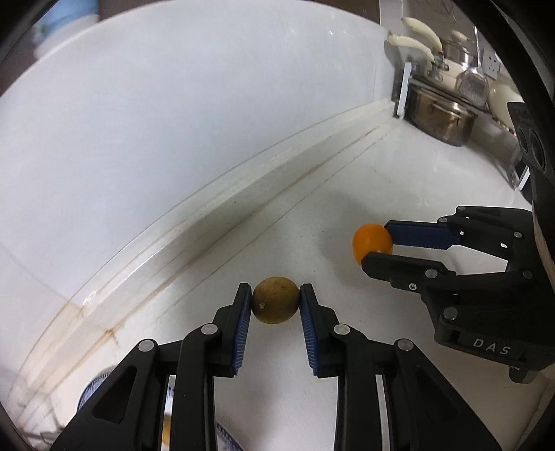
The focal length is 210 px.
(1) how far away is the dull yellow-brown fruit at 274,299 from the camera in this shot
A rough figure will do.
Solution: About 4 in
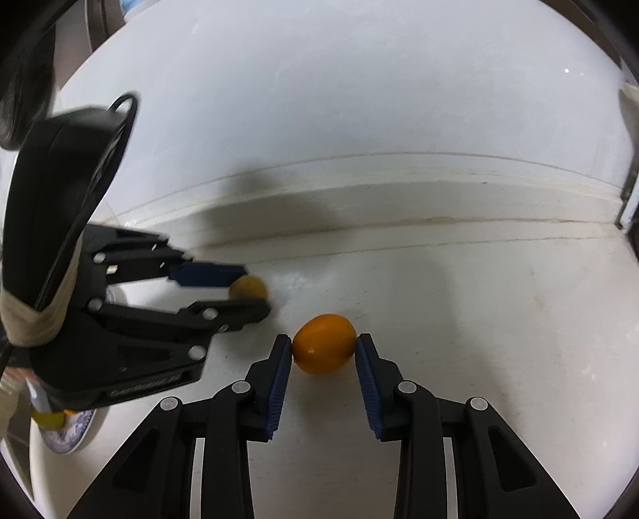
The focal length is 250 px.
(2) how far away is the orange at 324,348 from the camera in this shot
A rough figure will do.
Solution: About 4 in
